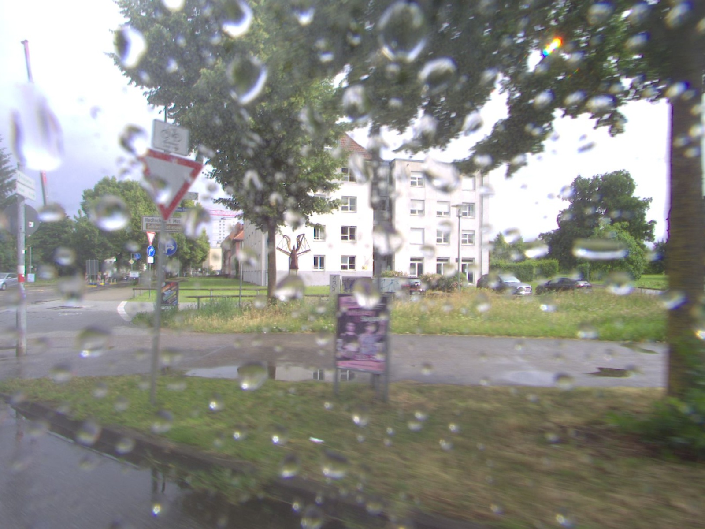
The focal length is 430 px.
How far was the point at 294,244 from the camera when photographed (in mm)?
39547

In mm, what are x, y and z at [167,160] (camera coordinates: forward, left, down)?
(4643, 2028, -1096)

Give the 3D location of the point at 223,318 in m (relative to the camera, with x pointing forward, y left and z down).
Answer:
(12.31, 3.76, 1.49)

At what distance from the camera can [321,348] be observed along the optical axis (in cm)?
863

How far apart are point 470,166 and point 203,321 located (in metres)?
8.39

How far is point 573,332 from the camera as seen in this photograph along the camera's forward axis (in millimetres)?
10195

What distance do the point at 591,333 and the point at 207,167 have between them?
29.4ft

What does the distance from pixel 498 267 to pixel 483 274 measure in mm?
1947

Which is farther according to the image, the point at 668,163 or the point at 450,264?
the point at 450,264

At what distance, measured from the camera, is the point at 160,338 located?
964 cm

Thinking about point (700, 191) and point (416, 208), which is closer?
point (700, 191)

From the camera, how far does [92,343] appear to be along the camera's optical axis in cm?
917

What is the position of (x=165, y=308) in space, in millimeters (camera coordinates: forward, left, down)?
(13210, 5879, 1341)

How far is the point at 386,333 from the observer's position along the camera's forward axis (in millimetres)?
5041

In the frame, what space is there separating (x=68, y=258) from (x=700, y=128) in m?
83.4

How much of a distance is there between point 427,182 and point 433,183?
2.00ft

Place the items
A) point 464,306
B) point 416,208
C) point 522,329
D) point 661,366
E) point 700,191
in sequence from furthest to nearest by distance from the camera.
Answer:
point 416,208, point 464,306, point 522,329, point 661,366, point 700,191

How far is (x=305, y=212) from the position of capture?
14882 mm

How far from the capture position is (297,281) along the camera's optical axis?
1429 inches

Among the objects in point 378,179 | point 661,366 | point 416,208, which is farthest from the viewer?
point 416,208

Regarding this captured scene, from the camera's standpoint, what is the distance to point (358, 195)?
4162 cm

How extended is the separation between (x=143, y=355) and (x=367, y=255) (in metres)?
34.6

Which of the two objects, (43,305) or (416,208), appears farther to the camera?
(416,208)
